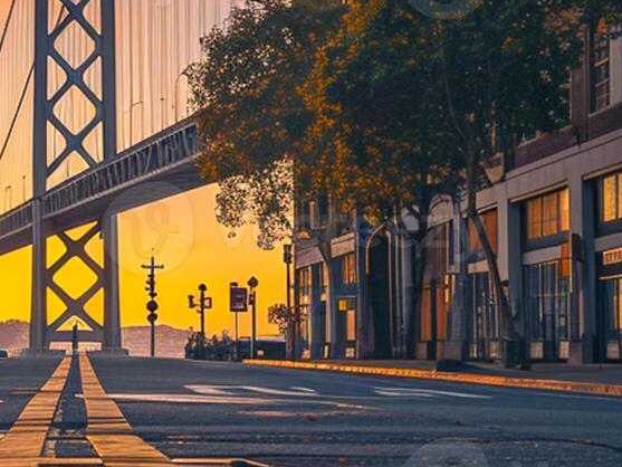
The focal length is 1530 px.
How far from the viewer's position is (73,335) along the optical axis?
72.0 m

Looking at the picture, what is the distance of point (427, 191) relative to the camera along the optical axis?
122 ft

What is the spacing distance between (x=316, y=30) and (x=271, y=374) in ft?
56.9

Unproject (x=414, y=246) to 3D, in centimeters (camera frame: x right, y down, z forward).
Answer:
(246, 32, 3788)

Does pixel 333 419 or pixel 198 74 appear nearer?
pixel 333 419

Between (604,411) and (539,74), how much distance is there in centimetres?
1899

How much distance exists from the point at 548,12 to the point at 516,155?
15278mm

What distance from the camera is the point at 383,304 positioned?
57.0 m

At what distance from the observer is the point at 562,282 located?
41.1 meters

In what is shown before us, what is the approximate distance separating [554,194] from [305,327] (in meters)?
34.0

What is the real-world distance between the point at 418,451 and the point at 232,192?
41.8 m

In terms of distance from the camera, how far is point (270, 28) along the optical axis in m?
41.1

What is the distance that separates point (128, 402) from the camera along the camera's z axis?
37.4 feet

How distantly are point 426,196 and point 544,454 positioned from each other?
31089mm

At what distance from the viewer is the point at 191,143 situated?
191 feet

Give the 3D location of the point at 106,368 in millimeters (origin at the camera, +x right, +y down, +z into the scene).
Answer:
(-3926, 2598, 29290)

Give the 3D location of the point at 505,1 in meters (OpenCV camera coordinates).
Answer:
(3.43, -4.16, 28.47)

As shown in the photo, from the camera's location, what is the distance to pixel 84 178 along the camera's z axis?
7079 centimetres

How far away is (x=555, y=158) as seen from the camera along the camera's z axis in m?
40.8
